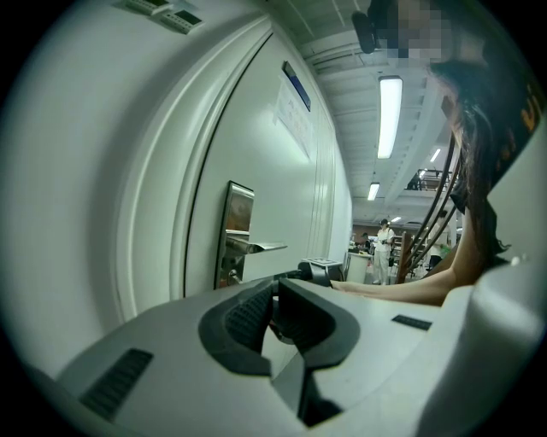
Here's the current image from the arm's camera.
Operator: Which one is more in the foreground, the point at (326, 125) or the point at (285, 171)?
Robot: The point at (285, 171)
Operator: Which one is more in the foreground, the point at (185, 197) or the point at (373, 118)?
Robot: The point at (185, 197)
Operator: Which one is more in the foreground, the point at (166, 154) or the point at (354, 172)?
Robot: The point at (166, 154)
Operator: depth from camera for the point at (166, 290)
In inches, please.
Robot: ~6.0 inches
